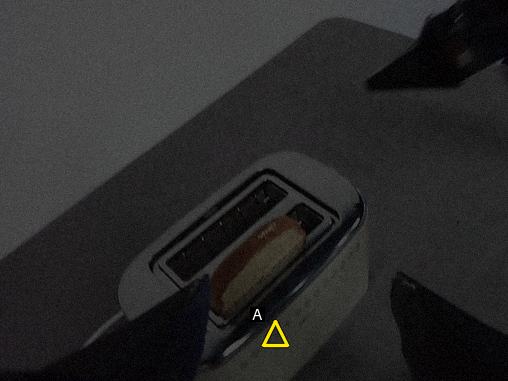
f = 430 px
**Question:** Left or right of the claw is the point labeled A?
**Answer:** left

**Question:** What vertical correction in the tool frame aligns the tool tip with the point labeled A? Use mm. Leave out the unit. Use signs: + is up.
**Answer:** -183

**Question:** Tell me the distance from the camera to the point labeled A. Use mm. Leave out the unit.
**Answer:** 398

